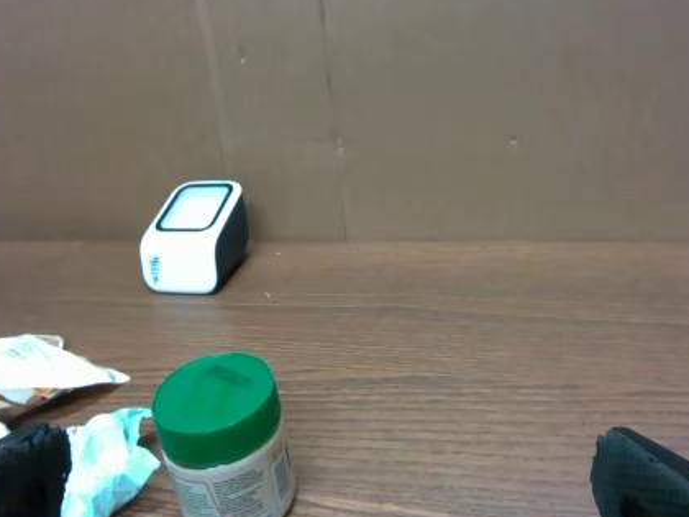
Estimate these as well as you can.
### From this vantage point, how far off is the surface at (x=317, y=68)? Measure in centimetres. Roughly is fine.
58

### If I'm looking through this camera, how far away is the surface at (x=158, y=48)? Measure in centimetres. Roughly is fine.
62

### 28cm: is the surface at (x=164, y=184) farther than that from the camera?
yes

